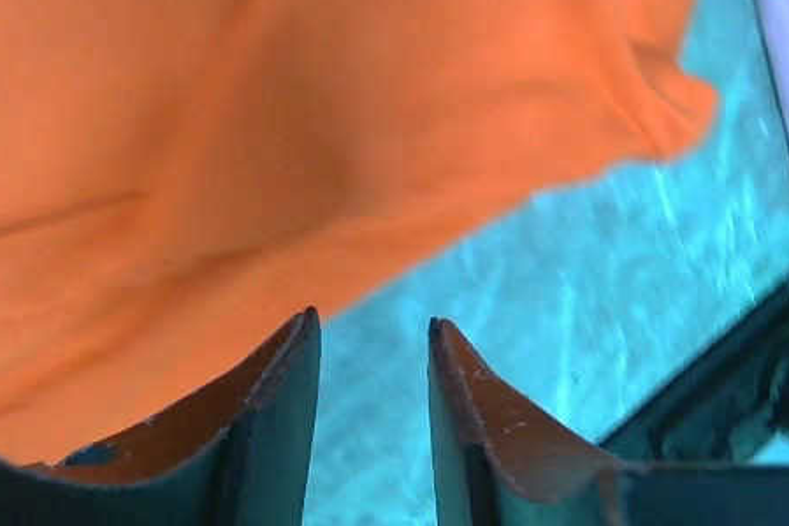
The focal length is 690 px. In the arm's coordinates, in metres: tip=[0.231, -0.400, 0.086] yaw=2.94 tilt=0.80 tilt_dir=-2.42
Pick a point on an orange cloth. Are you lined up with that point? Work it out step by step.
Orange cloth: pixel (185, 78)
Where the gripper would land if it went straight down: (268, 259)
Gap right in the image ≈ -0.019 m
Gap up in the image ≈ 0.051 m
Image right, in the arm's axes = (cos(yaw), sin(yaw)) = (cos(2.94), sin(2.94)) = (-0.980, 0.200)
Image up, in the arm's axes = (-sin(yaw), cos(yaw)) = (-0.200, -0.980)
Move = gap right × image right + gap up × image up = -0.019 × (-0.980, 0.200) + 0.051 × (-0.200, -0.980) = (0.008, -0.054) m
New position = tip + move = (0.231, -0.400) + (0.008, -0.054) = (0.239, -0.454) m
Distance to move = √(0.008² + (-0.054)²) = 0.055 m
Lined up (within 0.02 m)? 0.055 ≥ 0.02, so no
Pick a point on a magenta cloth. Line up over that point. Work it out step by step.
Magenta cloth: pixel (786, 16)
Where the gripper would land if it went straight down: (268, 259)
Gap right in the image ≈ 0.222 m
Gap up in the image ≈ 0.075 m
Image right, in the arm's axes = (cos(yaw), sin(yaw)) = (cos(2.94), sin(2.94)) = (-0.980, 0.200)
Image up, in the arm's axes = (-sin(yaw), cos(yaw)) = (-0.200, -0.980)
Move = gap right × image right + gap up × image up = 0.222 × (-0.980, 0.200) + 0.075 × (-0.200, -0.980) = (-0.233, -0.029) m
New position = tip + move = (0.231, -0.400) + (-0.233, -0.029) = (-0.002, -0.429) m
Distance to move = √((-0.233)² + (-0.029)²) = 0.235 m
Lined up to begin with (within 0.02 m)? 0.235 ≥ 0.02, so no
